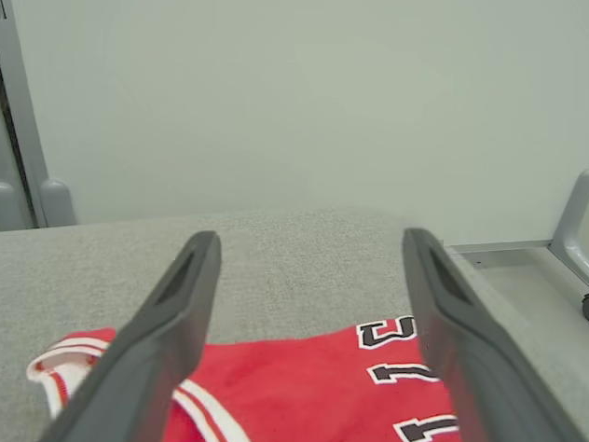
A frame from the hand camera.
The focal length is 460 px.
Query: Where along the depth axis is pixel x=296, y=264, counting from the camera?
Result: approximately 33.7 cm
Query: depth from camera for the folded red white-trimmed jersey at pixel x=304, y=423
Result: approximately 19.2 cm
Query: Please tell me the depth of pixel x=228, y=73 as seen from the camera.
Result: approximately 66.5 cm
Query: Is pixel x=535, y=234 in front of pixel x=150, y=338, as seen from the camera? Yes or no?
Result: no
